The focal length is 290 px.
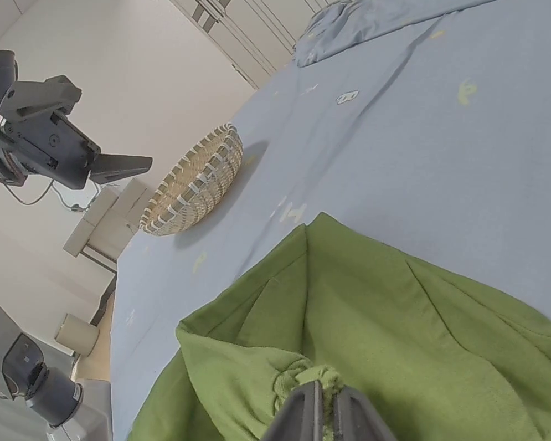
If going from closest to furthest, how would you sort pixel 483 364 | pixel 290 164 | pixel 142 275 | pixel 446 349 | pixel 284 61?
pixel 483 364, pixel 446 349, pixel 290 164, pixel 142 275, pixel 284 61

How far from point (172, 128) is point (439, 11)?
8.822 feet

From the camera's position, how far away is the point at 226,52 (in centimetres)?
219.5

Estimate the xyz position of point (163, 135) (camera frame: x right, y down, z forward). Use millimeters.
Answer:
(-1114, -838, 2757)

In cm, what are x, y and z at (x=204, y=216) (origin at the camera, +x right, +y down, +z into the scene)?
(-13.8, -0.8, 55.8)

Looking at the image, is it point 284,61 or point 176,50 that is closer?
point 284,61

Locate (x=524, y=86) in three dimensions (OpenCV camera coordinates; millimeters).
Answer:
(218, -129, 188)

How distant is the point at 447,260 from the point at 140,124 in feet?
10.04

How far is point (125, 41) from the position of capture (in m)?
2.33

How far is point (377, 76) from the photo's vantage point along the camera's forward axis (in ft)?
1.39

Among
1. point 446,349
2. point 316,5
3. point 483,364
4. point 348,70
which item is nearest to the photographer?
point 483,364

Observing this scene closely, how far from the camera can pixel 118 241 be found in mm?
3086

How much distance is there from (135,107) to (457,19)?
9.443ft

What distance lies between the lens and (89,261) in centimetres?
299.2

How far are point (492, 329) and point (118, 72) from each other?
3.19 m

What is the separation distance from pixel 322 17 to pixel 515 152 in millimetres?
1077

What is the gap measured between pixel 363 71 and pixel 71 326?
356.8 cm

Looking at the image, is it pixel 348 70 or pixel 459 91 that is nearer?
pixel 459 91

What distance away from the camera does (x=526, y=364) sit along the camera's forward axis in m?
0.08

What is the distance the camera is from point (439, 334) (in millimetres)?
117

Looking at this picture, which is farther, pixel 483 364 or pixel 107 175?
pixel 107 175

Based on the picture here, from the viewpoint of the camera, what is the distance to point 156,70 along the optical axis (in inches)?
97.16

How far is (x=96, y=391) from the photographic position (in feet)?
1.29
